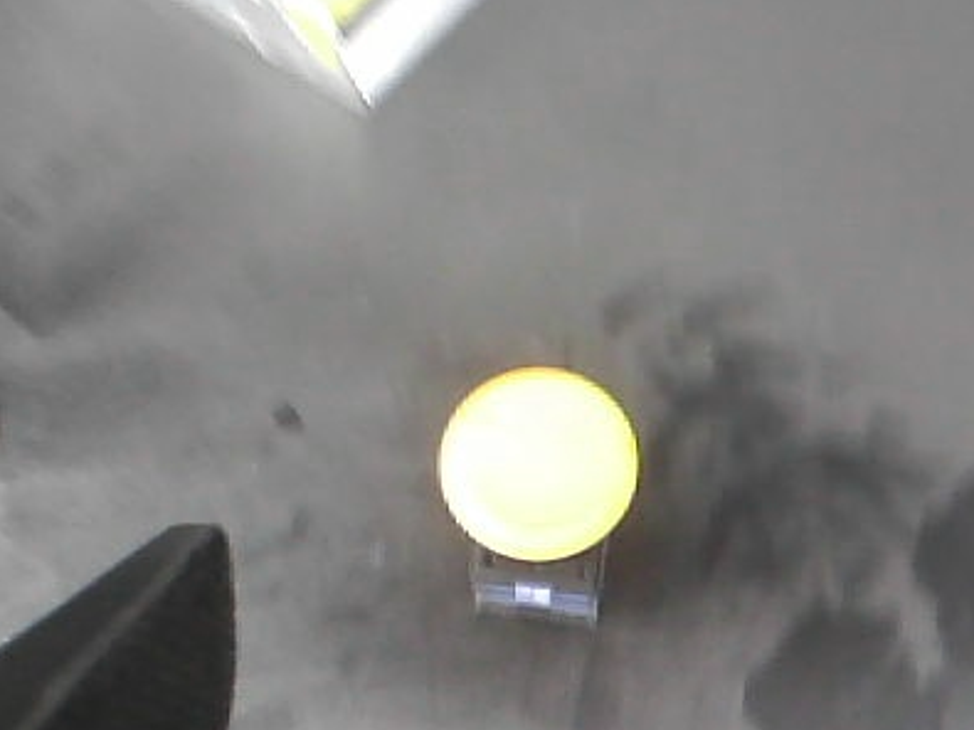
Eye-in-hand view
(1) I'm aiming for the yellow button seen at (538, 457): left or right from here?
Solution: Left
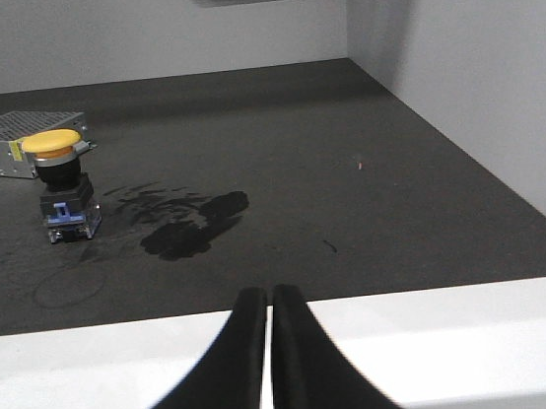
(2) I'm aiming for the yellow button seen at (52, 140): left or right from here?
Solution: Left
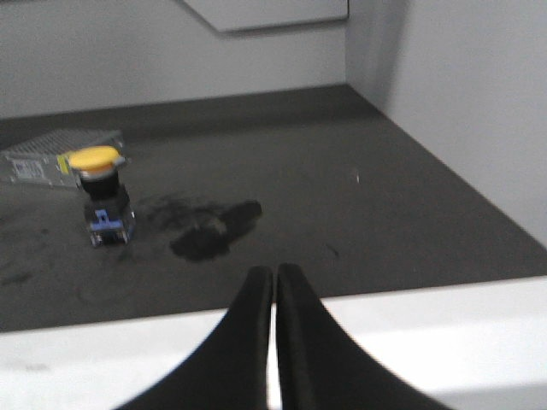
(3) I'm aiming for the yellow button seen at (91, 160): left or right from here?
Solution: Left
